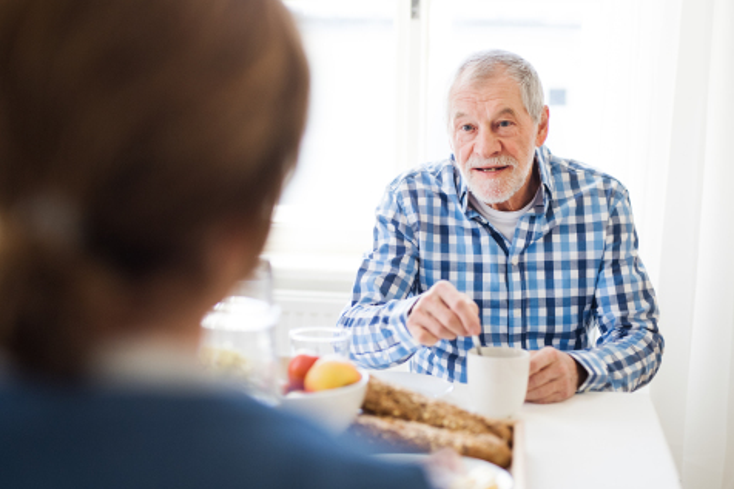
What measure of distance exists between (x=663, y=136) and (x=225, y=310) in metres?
1.86

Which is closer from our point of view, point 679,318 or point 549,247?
point 549,247

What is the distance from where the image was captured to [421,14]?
2759 mm

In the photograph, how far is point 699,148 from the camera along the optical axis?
2.28m

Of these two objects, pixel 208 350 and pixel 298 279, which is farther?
pixel 298 279

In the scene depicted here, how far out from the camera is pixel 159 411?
38 cm

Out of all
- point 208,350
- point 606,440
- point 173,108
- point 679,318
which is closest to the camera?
point 173,108

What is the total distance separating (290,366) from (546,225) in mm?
910

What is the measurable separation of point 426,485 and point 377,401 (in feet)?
2.30

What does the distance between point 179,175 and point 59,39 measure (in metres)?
0.09

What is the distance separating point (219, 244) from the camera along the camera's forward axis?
1.50ft

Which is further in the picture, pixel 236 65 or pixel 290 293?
pixel 290 293

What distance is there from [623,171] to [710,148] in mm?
249

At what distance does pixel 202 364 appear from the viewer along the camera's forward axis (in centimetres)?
59

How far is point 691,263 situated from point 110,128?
86.2 inches

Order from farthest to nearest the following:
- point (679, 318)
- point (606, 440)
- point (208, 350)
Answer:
point (679, 318), point (606, 440), point (208, 350)

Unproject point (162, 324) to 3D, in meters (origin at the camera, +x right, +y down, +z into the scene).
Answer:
(-0.11, 0.04, 0.45)

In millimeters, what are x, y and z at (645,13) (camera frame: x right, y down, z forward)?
(822, -683, 2297)

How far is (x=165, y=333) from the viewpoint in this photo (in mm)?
448

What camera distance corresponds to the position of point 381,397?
3.62ft

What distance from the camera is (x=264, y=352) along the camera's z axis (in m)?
0.83

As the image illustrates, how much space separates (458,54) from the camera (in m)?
2.80

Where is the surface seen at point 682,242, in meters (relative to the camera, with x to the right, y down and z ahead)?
(0.93, 0.00, 2.31)
